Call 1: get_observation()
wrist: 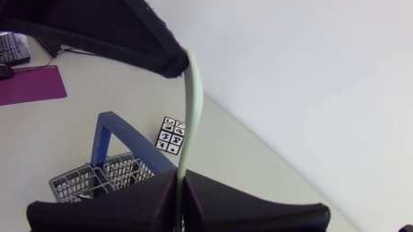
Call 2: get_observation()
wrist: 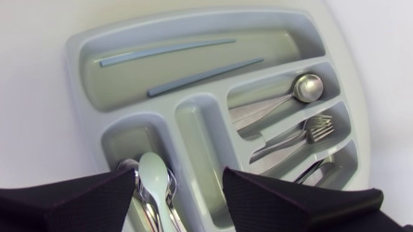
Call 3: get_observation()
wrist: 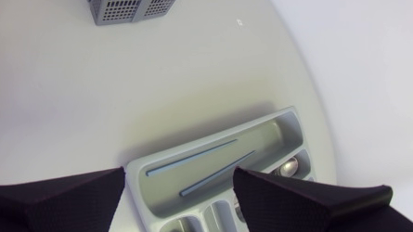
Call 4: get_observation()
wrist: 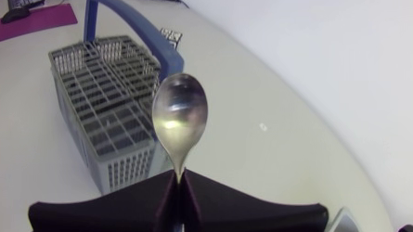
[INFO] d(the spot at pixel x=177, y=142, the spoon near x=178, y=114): 15 mm.
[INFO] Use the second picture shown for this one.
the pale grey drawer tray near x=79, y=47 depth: 156 mm.
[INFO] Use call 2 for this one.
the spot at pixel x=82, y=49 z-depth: 161 mm.
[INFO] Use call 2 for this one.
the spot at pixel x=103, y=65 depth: 190 mm.
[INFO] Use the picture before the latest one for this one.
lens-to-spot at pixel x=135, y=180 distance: 235 mm.
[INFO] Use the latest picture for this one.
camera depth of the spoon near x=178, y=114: 109 mm.
